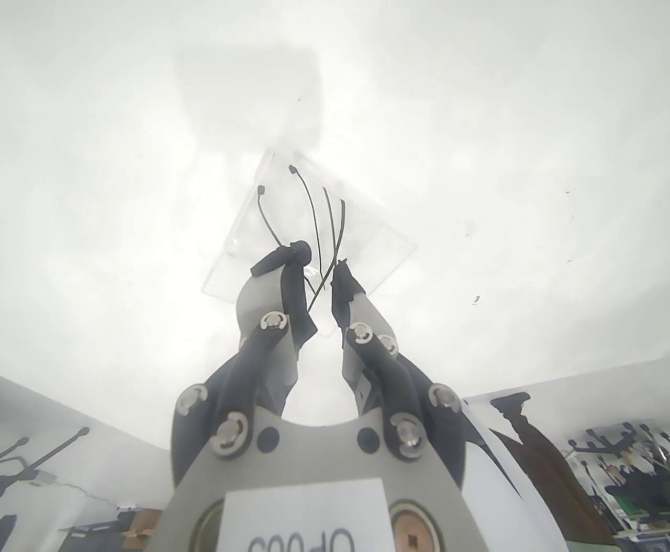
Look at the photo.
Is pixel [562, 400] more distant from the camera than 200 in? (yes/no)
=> no
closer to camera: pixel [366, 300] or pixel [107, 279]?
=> pixel [366, 300]
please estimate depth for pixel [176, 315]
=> 8.2 in
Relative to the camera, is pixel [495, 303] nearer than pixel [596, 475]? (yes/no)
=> yes
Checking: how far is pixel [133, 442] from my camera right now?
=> 79.4 in
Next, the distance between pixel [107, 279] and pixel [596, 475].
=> 205.2 in
